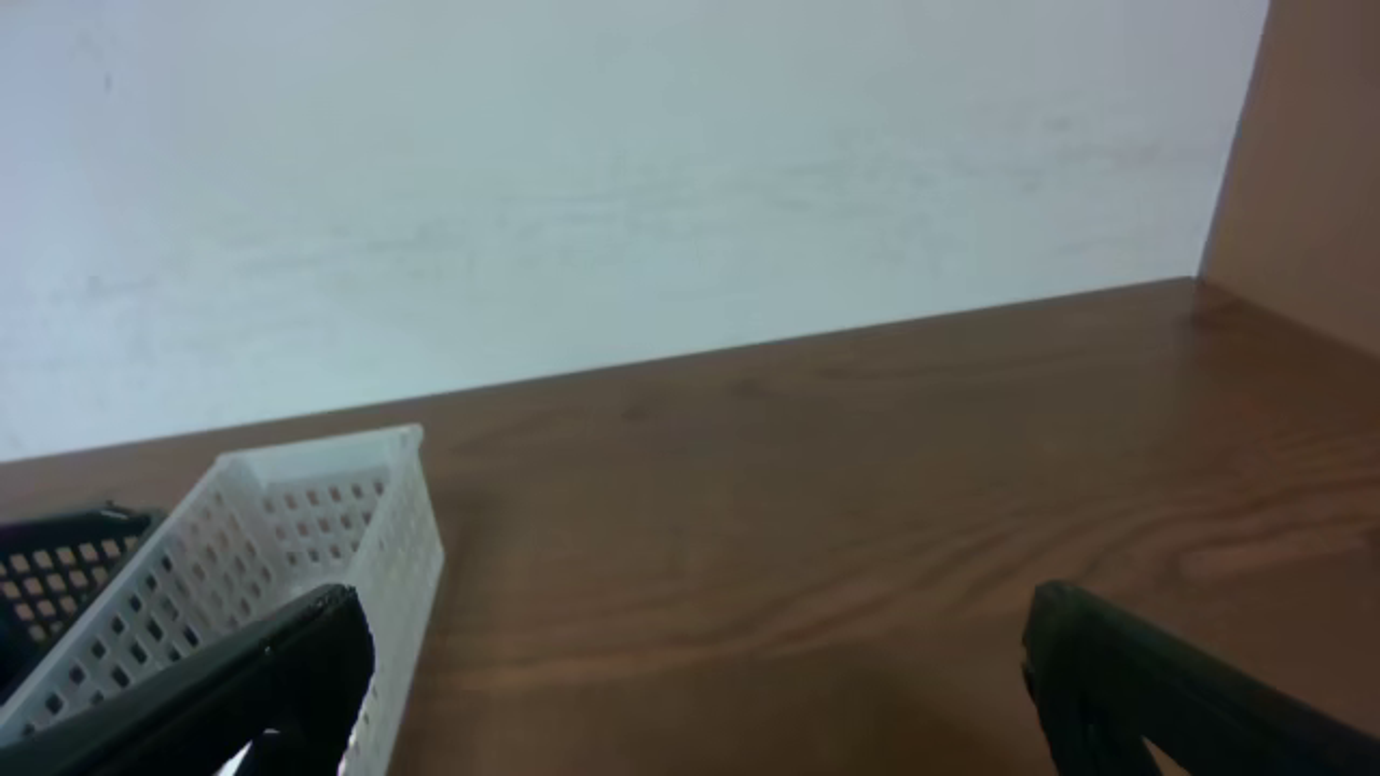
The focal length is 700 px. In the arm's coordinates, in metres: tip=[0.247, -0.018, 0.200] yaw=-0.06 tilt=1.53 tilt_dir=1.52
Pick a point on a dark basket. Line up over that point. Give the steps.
Dark basket: at (65, 550)
Spot straight below the gripper: below the picture
Gap right in the picture ≈ -0.361 m
Gap up in the picture ≈ 0.223 m
Picture right, in the arm's axes = (cos(yaw), sin(yaw)) = (cos(-0.06), sin(-0.06)) = (0.998, -0.060)
Picture up, in the arm's axes = (-sin(yaw), cos(yaw)) = (0.060, 0.998)
Move = gap right × picture right + gap up × picture up = -0.361 × (0.998, -0.060) + 0.223 × (0.060, 0.998) = (-0.347, 0.244) m
Target = tip + move = (0.247, -0.018) + (-0.347, 0.244) = (-0.100, 0.226) m
Length of the move = √((-0.347)² + 0.244²) = 0.424 m
Already lined up (within 0.02 m)? 0.424 ≥ 0.02, so no
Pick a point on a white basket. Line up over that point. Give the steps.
White basket: at (305, 516)
Spot straight below the gripper: below the picture
Gap right in the picture ≈ -0.258 m
Gap up in the picture ≈ 0.268 m
Picture right, in the arm's axes = (cos(yaw), sin(yaw)) = (cos(-0.06), sin(-0.06)) = (0.998, -0.060)
Picture up, in the arm's axes = (-sin(yaw), cos(yaw)) = (0.060, 0.998)
Move = gap right × picture right + gap up × picture up = -0.258 × (0.998, -0.060) + 0.268 × (0.060, 0.998) = (-0.241, 0.283) m
Target = tip + move = (0.247, -0.018) + (-0.241, 0.283) = (0.006, 0.265) m
Length of the move = √((-0.241)² + 0.283²) = 0.372 m
Already lined up (within 0.02 m)? 0.372 ≥ 0.02, so no
